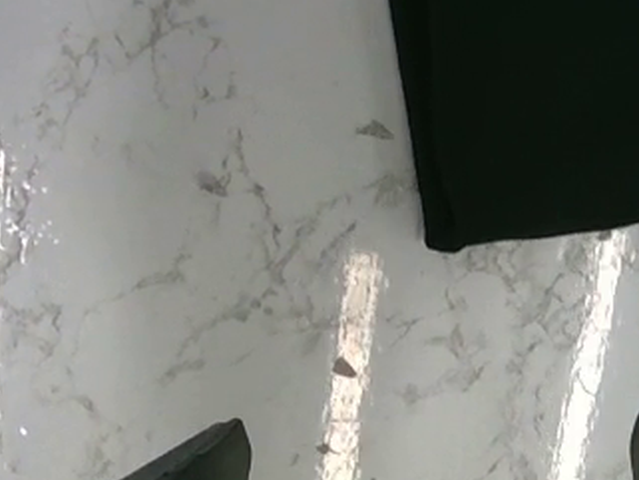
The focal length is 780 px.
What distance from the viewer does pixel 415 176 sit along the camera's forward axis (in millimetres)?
304

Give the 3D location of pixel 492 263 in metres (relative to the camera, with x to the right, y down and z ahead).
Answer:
(0.071, 0.010, 0.316)

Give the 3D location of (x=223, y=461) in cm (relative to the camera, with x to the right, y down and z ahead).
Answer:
(-1.6, 3.7, 13.3)

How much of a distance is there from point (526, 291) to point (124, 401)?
0.164 meters

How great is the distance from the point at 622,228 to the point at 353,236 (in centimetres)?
12.2

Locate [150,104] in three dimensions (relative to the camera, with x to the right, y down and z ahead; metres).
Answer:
(-0.055, -0.044, 0.278)

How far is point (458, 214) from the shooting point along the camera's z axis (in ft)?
0.991

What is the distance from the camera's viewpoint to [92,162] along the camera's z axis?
0.276 metres

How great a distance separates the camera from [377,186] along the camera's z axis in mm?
301

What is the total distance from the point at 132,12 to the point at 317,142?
72mm

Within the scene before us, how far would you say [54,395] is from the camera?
0.282 m

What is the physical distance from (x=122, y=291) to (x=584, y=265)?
7.35 inches

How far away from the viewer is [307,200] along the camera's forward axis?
0.968 ft

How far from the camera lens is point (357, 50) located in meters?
0.292

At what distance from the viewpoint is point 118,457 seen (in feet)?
0.951

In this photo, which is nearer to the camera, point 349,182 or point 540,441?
point 349,182

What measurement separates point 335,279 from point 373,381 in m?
0.045

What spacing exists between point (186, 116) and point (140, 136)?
16 millimetres

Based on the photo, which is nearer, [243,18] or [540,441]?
[243,18]

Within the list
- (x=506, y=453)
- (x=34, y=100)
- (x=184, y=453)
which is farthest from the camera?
(x=506, y=453)

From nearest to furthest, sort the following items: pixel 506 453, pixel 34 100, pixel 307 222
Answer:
1. pixel 34 100
2. pixel 307 222
3. pixel 506 453

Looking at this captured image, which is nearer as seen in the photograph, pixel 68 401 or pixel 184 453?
pixel 184 453

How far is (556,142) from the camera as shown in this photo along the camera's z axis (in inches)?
12.14
